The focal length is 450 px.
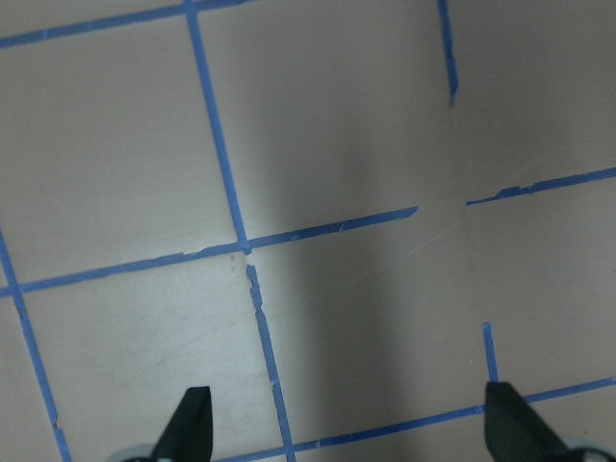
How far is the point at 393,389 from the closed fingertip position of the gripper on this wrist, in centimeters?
36.9

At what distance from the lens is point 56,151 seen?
1.455 feet

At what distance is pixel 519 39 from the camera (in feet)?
1.490

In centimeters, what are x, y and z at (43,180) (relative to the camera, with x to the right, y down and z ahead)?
(-26.8, -5.3, 44.7)

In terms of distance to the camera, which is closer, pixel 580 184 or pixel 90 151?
pixel 90 151

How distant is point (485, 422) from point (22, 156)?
474mm

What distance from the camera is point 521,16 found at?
451 mm

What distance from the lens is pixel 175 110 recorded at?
17.50 inches

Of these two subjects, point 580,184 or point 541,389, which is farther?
point 541,389

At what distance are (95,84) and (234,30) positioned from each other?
14.6 cm

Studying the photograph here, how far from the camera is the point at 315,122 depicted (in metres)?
0.454

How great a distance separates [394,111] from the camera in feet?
1.500

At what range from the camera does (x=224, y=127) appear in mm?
450

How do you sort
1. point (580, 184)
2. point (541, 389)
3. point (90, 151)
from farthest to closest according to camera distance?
point (541, 389)
point (580, 184)
point (90, 151)

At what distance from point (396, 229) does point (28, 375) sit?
0.422 meters

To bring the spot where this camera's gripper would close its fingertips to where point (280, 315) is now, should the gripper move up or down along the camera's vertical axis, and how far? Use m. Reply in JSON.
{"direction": "down", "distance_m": 0.031}

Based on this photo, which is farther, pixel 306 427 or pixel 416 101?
pixel 306 427

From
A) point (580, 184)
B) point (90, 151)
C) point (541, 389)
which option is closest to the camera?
point (90, 151)

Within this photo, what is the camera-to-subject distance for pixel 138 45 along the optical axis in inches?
17.08

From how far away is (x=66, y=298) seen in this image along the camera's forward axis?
0.465 metres

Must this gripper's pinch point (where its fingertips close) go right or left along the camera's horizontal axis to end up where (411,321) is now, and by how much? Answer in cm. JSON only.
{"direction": "right", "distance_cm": 9.8}

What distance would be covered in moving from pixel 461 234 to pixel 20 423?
0.520 m

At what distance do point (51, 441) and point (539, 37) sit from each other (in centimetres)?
67.3

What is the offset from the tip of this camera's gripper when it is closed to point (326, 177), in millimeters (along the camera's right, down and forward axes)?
(4, -115, 302)

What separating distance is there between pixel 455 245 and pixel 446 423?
0.207 metres

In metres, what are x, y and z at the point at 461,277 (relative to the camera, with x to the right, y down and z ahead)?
(0.164, 0.049, 0.486)

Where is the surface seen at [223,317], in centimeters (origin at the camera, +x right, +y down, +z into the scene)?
(-9.3, 9.0, 47.7)
